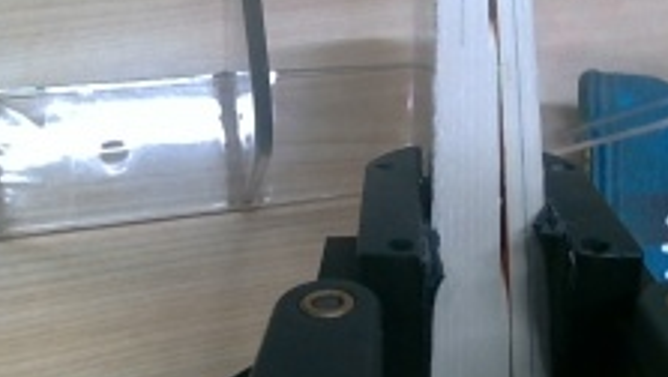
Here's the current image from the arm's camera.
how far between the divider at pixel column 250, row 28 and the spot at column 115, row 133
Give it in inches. 2.3 inches
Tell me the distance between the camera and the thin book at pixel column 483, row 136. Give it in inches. 3.8 inches
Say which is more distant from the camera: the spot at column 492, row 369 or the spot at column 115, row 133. the spot at column 115, row 133
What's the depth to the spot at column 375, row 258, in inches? 3.2 inches
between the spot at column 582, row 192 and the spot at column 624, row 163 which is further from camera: the spot at column 624, row 163
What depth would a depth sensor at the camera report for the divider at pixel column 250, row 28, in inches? 9.3 inches
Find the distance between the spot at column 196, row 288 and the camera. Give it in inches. 8.8 inches
